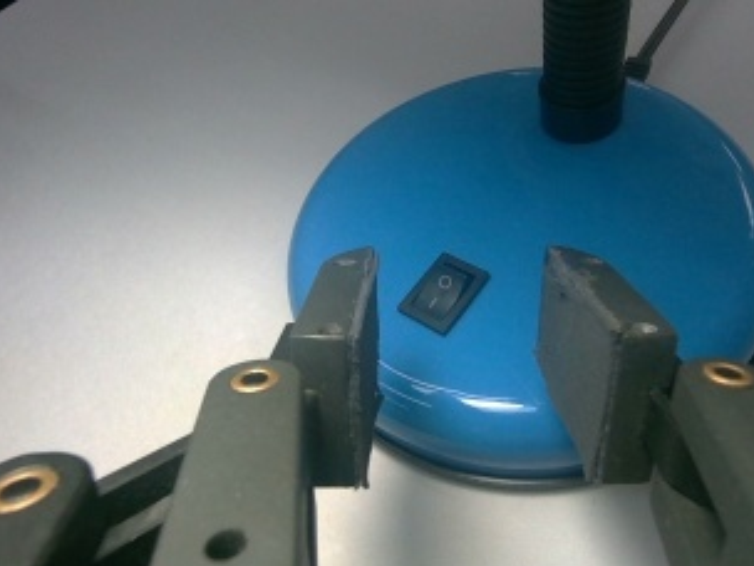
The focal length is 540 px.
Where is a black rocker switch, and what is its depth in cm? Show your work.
Location: (435, 304)
Opposite edges: (421, 321), (465, 264)
Size in the image = sqrt((465 - 421)^2 + (321 - 264)^2) = 72 px
Real size ≈ 1.9 cm
Depth = focal length * real size / size in the image = 540 * 1.9 / 72 = 14.2 cm
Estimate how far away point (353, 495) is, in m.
0.14
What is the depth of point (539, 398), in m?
0.12
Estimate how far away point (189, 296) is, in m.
0.19
